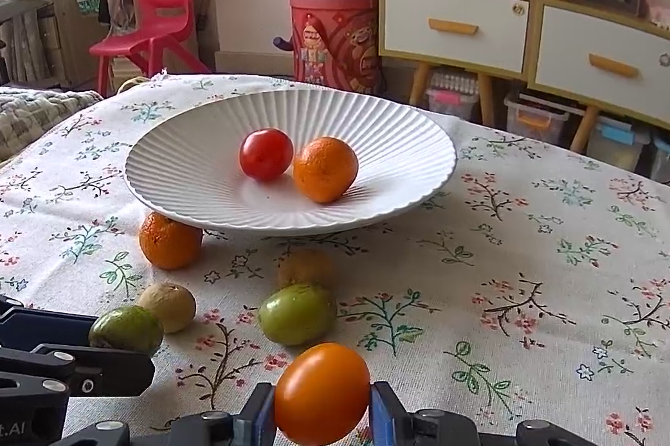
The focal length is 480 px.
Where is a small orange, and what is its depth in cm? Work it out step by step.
Position in the image: (326, 163)
Opposite edges: (304, 194), (346, 143)
Size in the image = sqrt((346 - 304)^2 + (194 - 143)^2) = 66 px
True size ≈ 4.0 cm
Depth = focal length * true size / size in the image = 480 * 4.0 / 66 = 29.1 cm
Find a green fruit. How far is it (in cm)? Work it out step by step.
Position in the image: (298, 313)
Opposite edges: (260, 327), (334, 300)
Size in the image = sqrt((334 - 260)^2 + (327 - 300)^2) = 79 px
True size ≈ 3.5 cm
Depth = focal length * true size / size in the image = 480 * 3.5 / 79 = 21.3 cm
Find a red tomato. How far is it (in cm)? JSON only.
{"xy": [266, 154], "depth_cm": 31.1}
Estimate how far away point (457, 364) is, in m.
0.20
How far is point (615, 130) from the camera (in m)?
0.98
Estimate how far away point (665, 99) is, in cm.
83.0
